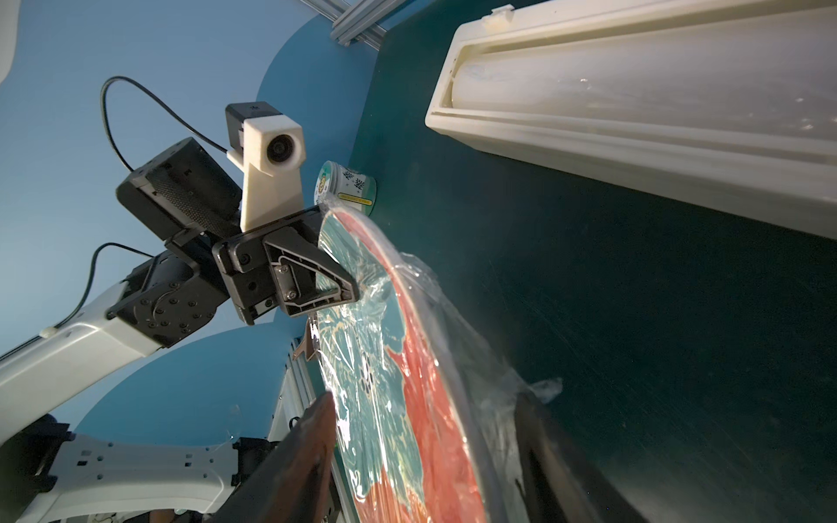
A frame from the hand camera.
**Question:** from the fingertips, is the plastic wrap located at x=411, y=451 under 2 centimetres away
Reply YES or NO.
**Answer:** NO.

